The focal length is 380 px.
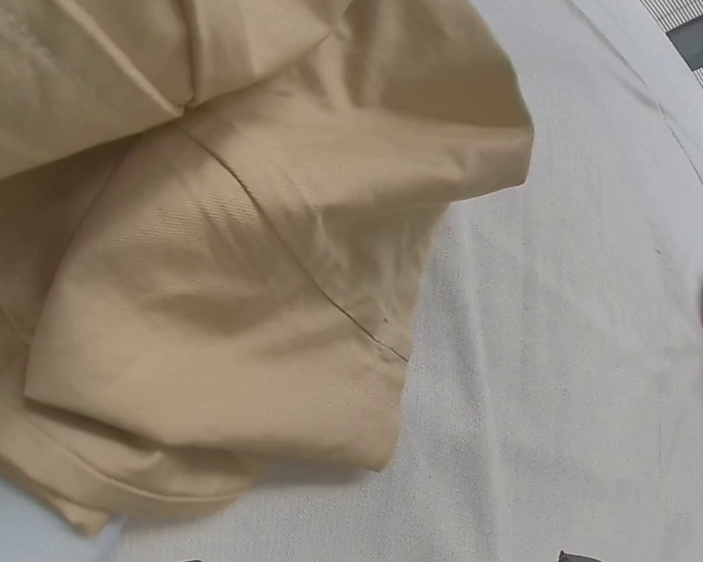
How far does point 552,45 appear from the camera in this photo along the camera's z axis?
1.184 feet

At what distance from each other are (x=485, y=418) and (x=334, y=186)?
6.46 inches

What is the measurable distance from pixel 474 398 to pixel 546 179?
19.5cm

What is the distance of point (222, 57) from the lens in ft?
0.25

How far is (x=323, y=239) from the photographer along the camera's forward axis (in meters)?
0.12

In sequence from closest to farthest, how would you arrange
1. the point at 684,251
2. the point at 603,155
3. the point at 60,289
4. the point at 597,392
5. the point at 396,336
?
the point at 60,289 → the point at 396,336 → the point at 597,392 → the point at 603,155 → the point at 684,251

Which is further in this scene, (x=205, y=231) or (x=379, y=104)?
(x=379, y=104)

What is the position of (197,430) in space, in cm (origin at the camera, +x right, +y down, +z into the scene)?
(-4.7, 4.3, 10.3)

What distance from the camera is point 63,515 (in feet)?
0.29

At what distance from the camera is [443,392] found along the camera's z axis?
197mm

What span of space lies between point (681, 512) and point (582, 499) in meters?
0.27

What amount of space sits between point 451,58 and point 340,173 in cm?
7.5

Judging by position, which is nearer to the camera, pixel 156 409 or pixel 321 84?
pixel 156 409

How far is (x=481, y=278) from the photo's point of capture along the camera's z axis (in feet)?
0.76

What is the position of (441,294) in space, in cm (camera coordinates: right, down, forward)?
(5.0, 0.7, 21.3)

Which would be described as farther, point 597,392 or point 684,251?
point 684,251

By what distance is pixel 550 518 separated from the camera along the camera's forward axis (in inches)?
8.43

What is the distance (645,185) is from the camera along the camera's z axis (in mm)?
397

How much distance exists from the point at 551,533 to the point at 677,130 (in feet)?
2.42

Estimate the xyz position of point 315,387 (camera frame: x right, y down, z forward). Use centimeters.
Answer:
(-1.4, 4.0, 14.1)

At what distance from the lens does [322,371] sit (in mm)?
145

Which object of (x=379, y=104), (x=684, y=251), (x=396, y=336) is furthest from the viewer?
(x=684, y=251)
